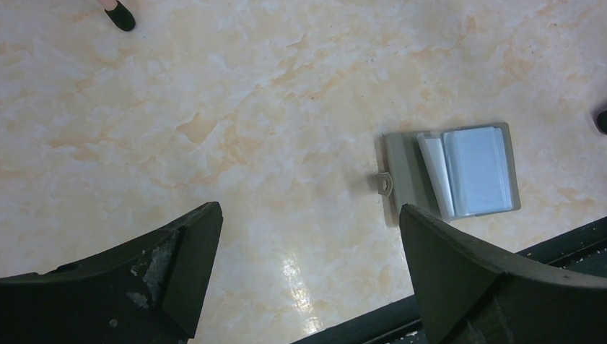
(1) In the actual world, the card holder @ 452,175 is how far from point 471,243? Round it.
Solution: Approximately 28 centimetres.
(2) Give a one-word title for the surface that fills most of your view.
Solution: Marbled
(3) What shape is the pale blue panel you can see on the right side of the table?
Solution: It is roughly rectangular.
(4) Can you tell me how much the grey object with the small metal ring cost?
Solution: No, I can't tell its price.
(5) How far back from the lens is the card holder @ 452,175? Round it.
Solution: Approximately 35 centimetres.
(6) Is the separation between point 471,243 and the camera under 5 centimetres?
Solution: Nope.
